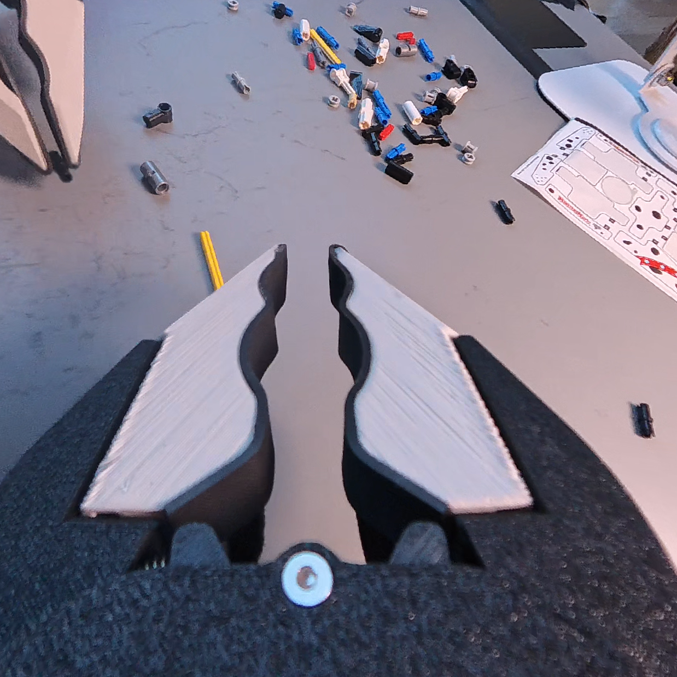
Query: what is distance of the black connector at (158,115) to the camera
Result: ~8.6 in
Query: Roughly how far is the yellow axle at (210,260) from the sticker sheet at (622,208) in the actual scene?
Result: ~10.9 in
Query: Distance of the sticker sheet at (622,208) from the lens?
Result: ~11.8 in
